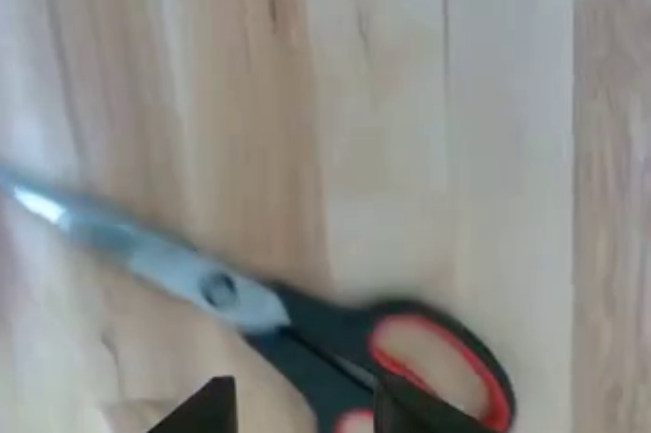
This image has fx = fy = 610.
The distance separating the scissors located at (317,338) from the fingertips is 99 mm.
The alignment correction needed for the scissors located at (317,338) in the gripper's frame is 10 mm to the right and 28 mm down.
